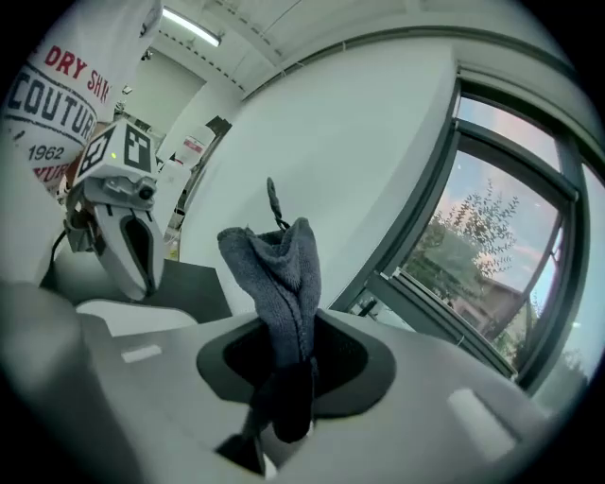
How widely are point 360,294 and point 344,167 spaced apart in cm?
47.2

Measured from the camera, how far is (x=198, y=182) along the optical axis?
6.115 feet

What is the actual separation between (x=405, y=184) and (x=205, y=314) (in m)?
0.64

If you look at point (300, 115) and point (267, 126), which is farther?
point (267, 126)

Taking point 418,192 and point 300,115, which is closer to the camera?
point 418,192

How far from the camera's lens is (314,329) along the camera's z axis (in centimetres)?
8.9

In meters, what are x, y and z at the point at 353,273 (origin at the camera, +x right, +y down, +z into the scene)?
(0.164, 0.106, 0.420)

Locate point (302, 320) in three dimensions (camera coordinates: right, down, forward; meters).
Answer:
(0.001, 0.051, 0.083)

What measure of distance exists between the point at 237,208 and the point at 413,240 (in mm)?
726

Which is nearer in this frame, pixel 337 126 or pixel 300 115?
pixel 337 126

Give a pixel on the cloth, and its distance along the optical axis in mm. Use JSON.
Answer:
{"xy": [279, 275], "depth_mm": 83}

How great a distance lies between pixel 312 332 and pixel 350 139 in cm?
46.3

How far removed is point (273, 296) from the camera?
0.260 feet

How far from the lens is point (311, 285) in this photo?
0.09m

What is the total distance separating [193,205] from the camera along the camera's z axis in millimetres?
1449

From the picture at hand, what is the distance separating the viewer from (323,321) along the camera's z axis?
0.08 meters

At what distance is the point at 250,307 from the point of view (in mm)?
376

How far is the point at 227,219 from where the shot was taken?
0.65 meters
